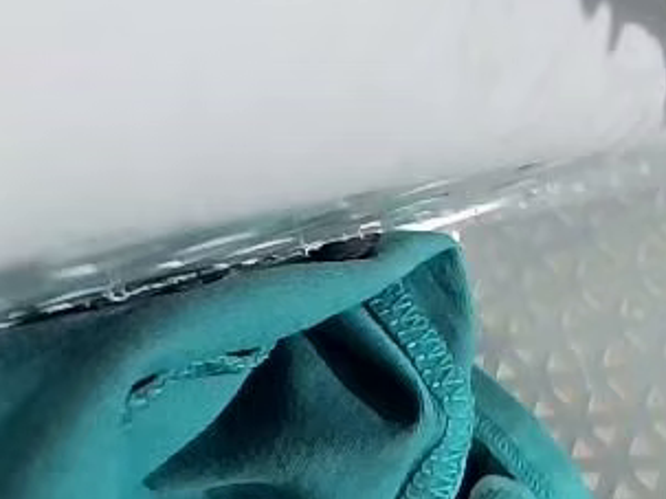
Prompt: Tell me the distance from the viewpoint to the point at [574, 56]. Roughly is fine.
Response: 9 centimetres or so.

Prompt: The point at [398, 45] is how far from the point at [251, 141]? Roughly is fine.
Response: I get 2 centimetres.

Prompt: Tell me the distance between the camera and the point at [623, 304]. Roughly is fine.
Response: 20 centimetres from the camera.

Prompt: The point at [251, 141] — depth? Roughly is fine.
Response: 6 centimetres.

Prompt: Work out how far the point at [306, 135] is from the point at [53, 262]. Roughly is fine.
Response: ~3 centimetres

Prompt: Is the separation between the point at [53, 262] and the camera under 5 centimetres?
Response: no

